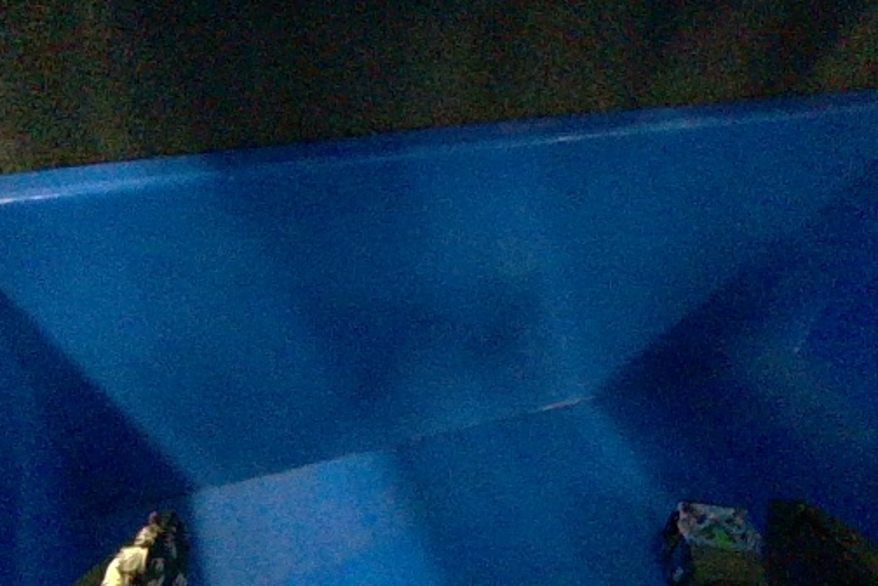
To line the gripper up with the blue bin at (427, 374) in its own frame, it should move 0.5 cm to the left and 10.0 cm down.
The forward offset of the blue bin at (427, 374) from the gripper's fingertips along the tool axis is 21.3 cm.
